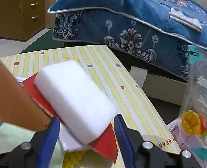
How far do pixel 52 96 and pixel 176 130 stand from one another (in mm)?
521

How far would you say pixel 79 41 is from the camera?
560mm

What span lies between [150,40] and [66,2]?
0.339 metres

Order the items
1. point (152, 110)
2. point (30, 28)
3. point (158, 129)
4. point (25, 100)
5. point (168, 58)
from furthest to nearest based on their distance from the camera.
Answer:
point (30, 28) > point (168, 58) > point (152, 110) > point (158, 129) > point (25, 100)

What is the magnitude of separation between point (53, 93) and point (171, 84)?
63.2cm

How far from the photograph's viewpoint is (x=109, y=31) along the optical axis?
0.510 meters

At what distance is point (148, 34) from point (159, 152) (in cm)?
48.5

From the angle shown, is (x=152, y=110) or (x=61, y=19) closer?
(x=152, y=110)

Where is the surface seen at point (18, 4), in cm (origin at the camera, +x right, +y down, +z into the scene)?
(-74.1, -74.3, 92.4)

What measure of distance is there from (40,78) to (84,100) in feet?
0.191

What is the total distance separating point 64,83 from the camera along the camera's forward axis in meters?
0.152

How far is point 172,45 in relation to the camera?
0.479m

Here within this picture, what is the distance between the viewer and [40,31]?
1391 mm

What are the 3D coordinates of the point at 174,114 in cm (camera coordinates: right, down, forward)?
(47.9, 19.7, 82.3)

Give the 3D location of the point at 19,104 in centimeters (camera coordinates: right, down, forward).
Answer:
(-9.5, 2.4, 13.5)

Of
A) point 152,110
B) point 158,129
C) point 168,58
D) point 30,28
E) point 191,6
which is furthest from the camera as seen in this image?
point 191,6

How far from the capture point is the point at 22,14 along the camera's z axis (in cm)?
101.7

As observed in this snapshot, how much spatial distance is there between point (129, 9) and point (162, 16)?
5.04 inches

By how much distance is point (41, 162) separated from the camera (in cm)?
5.9

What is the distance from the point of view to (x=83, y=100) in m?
0.155

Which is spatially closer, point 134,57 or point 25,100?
point 25,100

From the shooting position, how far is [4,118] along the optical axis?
0.122 meters

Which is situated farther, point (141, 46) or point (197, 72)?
point (141, 46)
